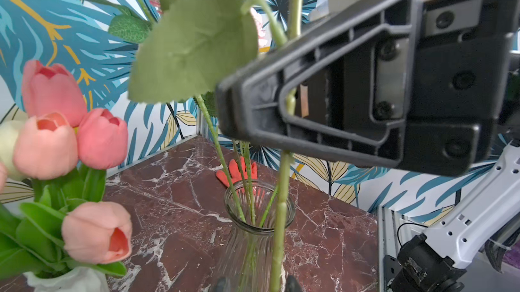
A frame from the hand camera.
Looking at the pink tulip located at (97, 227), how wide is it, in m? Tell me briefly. 0.039 m
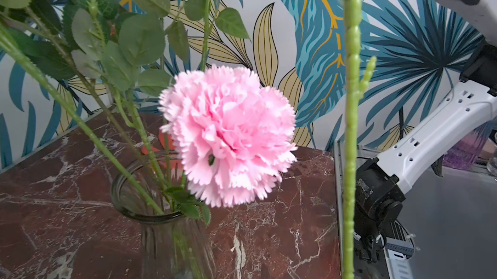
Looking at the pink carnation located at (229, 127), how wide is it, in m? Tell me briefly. 0.063 m
